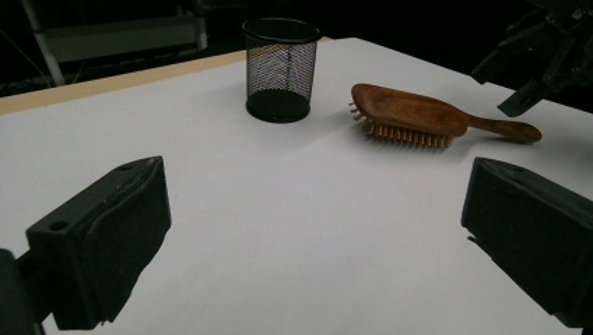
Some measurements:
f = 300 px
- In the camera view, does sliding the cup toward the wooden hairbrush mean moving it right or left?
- Right.
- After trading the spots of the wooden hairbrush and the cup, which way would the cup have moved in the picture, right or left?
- Right.
